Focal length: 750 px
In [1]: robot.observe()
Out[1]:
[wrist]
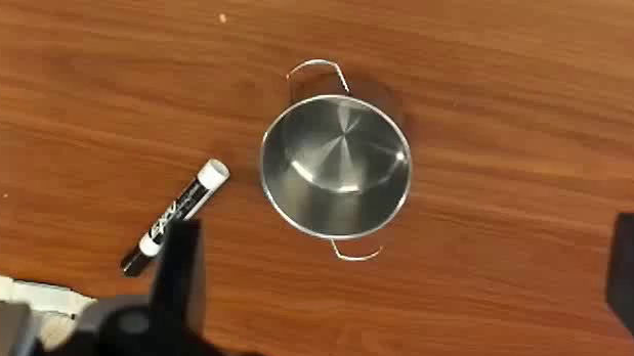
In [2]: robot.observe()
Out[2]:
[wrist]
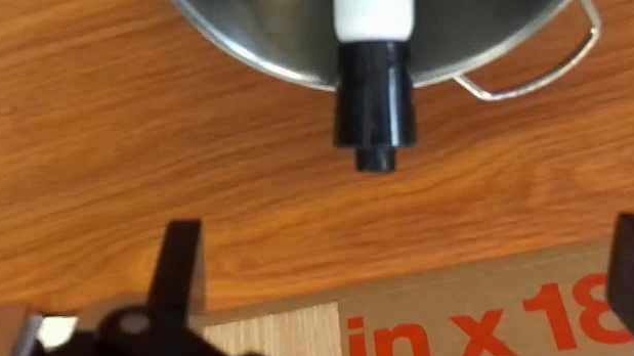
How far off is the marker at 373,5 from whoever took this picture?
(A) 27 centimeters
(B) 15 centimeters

B

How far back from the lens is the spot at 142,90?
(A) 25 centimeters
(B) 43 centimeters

A

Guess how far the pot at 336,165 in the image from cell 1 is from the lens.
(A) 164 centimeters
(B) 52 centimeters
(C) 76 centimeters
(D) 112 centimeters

B

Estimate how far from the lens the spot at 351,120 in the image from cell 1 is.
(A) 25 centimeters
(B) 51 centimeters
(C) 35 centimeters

B

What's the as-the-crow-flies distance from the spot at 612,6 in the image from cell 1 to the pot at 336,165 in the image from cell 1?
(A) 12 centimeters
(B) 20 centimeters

B

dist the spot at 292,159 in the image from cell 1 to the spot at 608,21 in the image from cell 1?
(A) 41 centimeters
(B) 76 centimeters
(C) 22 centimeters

C

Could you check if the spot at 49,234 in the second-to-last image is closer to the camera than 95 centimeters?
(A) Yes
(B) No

A

